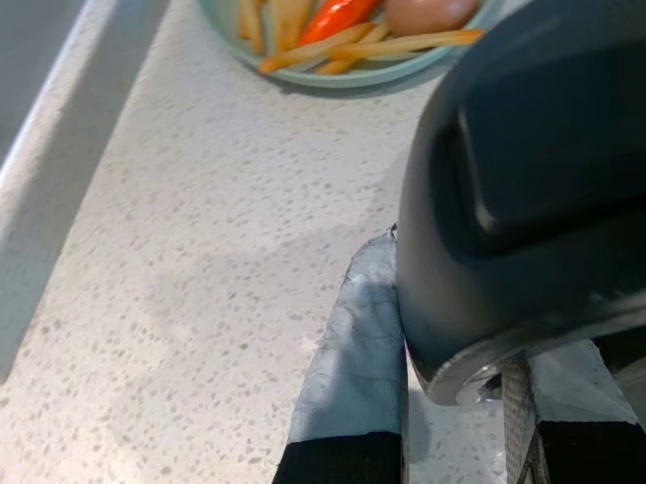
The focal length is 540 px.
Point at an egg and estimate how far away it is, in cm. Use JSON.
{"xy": [432, 2], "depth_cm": 31.3}
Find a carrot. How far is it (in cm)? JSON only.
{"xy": [348, 16], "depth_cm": 32.3}
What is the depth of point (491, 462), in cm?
25.3
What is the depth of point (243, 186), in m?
0.31
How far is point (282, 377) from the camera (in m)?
0.27
